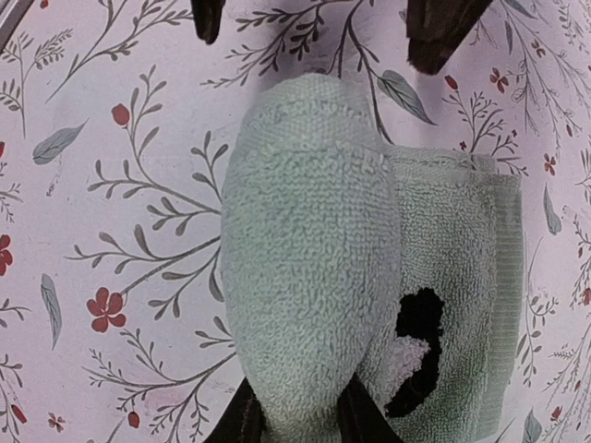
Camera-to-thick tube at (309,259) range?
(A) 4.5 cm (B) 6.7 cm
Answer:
B
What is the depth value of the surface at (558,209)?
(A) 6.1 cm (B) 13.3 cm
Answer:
B
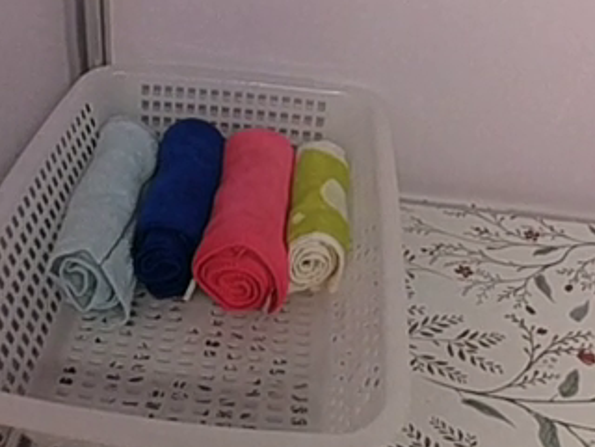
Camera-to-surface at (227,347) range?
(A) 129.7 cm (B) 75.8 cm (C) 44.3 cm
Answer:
C
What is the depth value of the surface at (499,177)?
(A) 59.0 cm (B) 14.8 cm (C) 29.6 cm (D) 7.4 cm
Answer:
A
